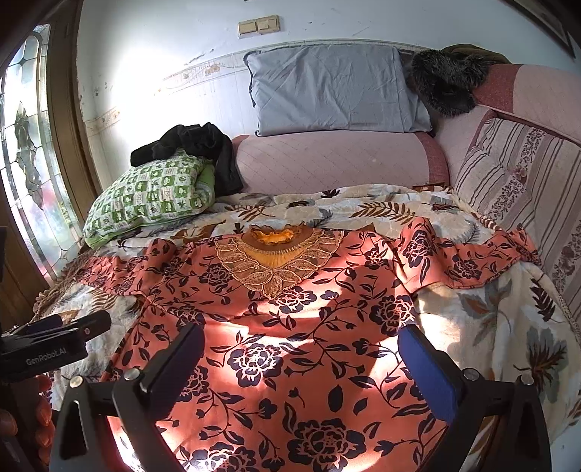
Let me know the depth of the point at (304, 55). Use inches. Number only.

25.7

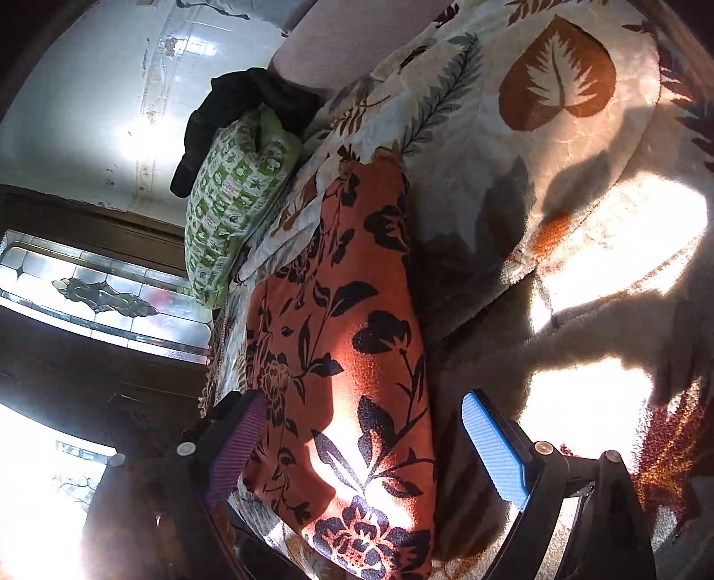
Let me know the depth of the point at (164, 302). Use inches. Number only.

37.5

